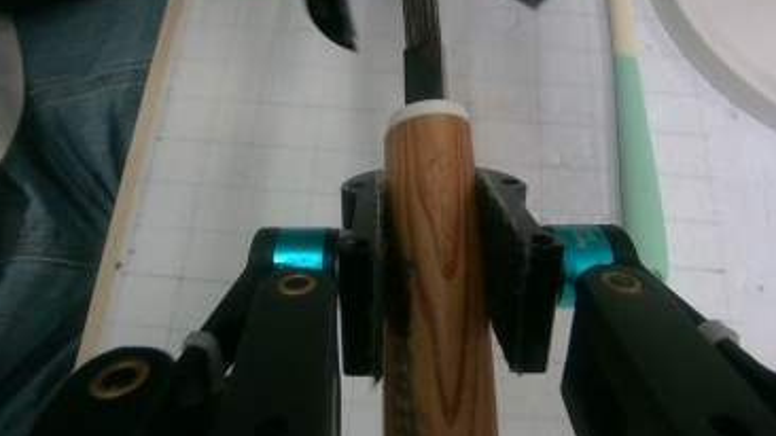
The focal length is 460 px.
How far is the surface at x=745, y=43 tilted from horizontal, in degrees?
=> 1
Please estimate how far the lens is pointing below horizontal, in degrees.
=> 76
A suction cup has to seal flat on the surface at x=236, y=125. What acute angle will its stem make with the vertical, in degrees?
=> 0
